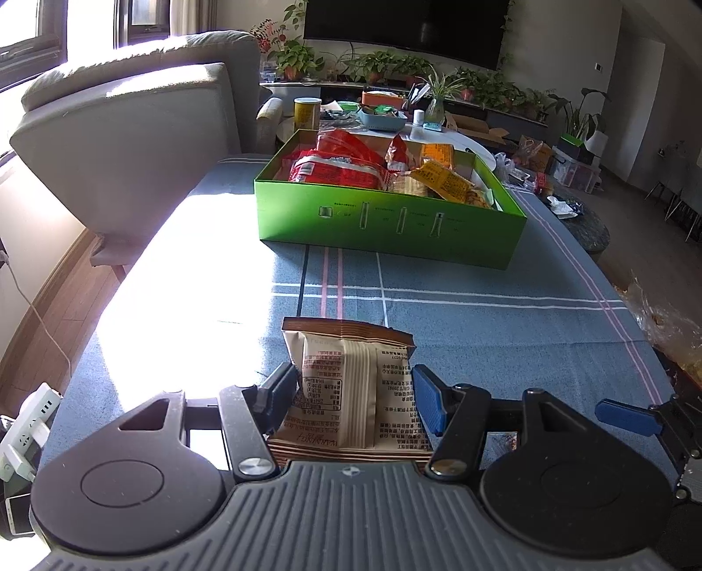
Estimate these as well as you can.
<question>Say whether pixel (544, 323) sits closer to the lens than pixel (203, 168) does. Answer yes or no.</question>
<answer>yes</answer>
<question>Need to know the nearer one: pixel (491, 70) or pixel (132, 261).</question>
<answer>pixel (132, 261)</answer>
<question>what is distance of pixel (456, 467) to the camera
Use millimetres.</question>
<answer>60</answer>
